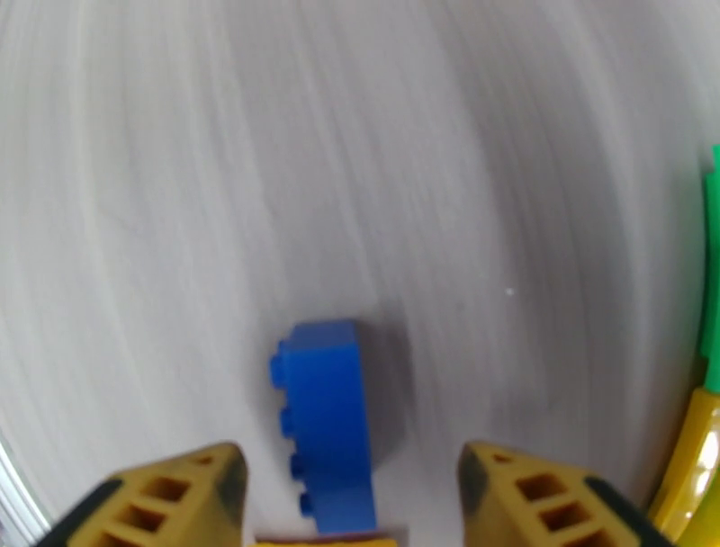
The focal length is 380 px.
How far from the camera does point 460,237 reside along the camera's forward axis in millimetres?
121

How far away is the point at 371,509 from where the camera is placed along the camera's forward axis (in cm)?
9.7

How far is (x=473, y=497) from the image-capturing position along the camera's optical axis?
0.077 m

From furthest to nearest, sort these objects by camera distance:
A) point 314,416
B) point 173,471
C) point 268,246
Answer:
point 268,246 → point 314,416 → point 173,471

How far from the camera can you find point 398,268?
0.396 ft

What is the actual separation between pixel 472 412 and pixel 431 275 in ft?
0.179

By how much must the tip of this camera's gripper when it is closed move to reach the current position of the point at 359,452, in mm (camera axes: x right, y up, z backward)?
(-1, 1, -5)

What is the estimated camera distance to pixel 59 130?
0.105 m

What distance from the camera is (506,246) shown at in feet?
0.401

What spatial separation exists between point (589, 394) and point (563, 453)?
3.0cm

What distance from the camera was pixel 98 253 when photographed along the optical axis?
0.113 m

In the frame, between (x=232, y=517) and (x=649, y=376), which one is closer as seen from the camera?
(x=232, y=517)

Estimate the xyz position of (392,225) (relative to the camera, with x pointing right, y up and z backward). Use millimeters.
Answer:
(12, 17, -119)

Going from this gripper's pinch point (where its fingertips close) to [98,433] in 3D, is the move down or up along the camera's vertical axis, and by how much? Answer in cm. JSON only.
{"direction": "down", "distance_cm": 1.8}

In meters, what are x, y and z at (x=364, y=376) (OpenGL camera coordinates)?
(0.003, -0.033, -0.124)

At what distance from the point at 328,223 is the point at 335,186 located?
12 mm

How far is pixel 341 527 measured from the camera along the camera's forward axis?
3.84 inches

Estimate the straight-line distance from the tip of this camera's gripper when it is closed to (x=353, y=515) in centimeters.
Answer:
2.5

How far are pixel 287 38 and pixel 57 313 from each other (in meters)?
0.139

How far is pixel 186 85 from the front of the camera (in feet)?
0.357

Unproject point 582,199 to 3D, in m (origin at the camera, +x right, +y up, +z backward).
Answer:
(0.087, 0.030, -0.122)

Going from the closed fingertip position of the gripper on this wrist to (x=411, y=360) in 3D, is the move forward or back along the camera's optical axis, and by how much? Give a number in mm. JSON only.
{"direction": "forward", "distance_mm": 34}

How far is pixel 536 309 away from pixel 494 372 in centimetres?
2.7

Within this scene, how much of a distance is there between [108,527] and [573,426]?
0.553 feet

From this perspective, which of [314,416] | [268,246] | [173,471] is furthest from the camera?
[268,246]

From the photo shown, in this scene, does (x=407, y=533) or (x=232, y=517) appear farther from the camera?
(x=407, y=533)

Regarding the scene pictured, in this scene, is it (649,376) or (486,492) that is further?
(649,376)
